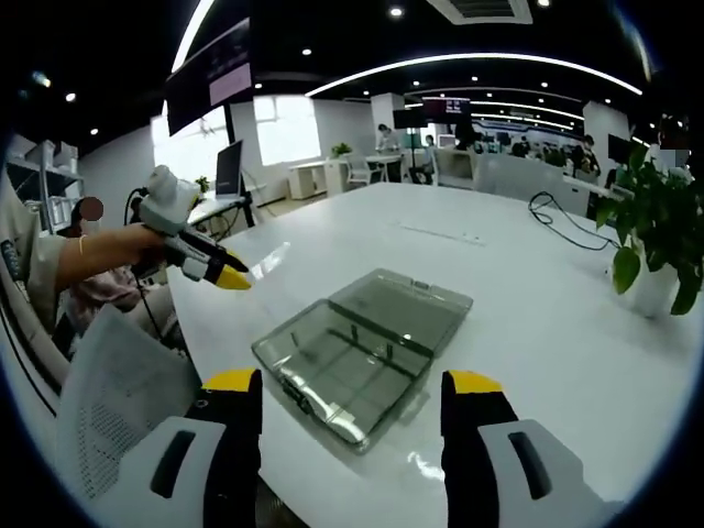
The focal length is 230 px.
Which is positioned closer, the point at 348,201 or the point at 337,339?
the point at 337,339

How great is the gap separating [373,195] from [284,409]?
960 mm

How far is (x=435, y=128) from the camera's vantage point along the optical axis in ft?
11.239

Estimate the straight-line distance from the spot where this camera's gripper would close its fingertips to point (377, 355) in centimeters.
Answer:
14.4

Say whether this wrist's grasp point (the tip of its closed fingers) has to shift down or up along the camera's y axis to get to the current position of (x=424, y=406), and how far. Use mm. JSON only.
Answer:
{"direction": "down", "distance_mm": 76}

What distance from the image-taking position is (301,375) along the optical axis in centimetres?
24.7

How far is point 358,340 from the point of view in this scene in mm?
280

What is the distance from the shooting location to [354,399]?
214 millimetres

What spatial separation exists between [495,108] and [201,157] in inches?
276.91

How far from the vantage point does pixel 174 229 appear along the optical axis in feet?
0.729

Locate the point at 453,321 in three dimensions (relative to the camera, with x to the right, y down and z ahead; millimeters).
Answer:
(122, 63, 256)

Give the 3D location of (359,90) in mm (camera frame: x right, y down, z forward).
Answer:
(166, -4576, 4686)

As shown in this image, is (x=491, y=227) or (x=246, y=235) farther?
(x=246, y=235)

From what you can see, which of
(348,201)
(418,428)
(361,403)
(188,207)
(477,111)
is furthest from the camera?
(477,111)

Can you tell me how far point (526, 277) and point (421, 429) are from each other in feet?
1.120

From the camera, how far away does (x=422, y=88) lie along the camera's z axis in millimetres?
4302

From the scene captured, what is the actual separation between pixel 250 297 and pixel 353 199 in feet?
2.309

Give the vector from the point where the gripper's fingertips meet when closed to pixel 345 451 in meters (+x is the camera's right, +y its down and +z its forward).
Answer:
(-0.010, 0.104, 0.038)

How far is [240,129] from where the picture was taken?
12.704 feet

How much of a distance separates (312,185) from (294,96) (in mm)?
2437

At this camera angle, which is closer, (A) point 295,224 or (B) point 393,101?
(A) point 295,224

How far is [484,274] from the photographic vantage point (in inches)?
14.85

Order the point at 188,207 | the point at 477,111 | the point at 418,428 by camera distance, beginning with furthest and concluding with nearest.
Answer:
the point at 477,111, the point at 188,207, the point at 418,428

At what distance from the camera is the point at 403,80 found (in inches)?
160.10

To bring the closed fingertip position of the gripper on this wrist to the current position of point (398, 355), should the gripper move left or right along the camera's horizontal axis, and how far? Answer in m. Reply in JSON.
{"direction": "right", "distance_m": 0.046}

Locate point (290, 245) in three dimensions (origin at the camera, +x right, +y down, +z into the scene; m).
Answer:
(-0.164, -0.062, 0.601)

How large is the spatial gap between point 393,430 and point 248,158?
5.236 m
